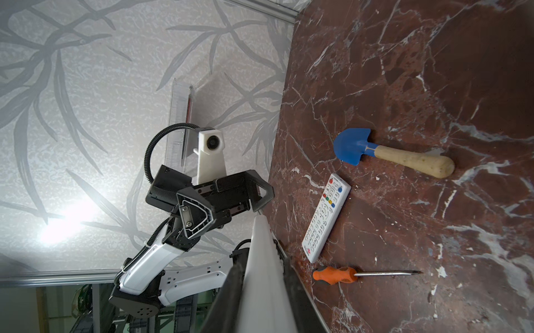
**Does the white remote control at [336, 189] surpass 9 cm in width?**
no

**Depth of the white remote control at [336, 189] from the viewer, in centimeters? Just the number.**
35.5

**Between the pale wooden handle at [434, 165] and the blue toy shovel at [351, 144], which is nearer the lens?**
pale wooden handle

